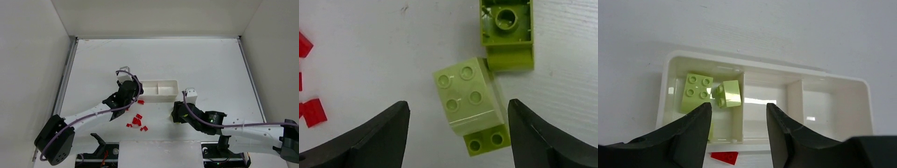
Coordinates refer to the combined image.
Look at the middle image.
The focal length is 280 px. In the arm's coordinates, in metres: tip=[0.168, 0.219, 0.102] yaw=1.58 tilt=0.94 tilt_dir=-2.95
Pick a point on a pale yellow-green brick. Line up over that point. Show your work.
Pale yellow-green brick: at (468, 95)
Where the gripper would land: (468, 102)
Gap right in the picture ≈ -0.001 m
Gap up in the picture ≈ 0.005 m
Picture right, in the arm's axes = (cos(yaw), sin(yaw)) = (cos(1.58), sin(1.58)) = (-0.009, 1.000)
Picture up, in the arm's axes = (-sin(yaw), cos(yaw)) = (-1.000, -0.009)
Move = gap right * picture right + gap up * picture up = -0.001 * (-0.009, 1.000) + 0.005 * (-1.000, -0.009) = (-0.005, -0.001) m
Goal = tip + move = (0.168, 0.219) + (-0.005, -0.001) = (0.163, 0.218) m
Length of the move = sqrt((-0.005)^2 + (-0.001)^2) = 0.005 m
Already lined up (within 0.02 m)? 0.005 < 0.02, so yes
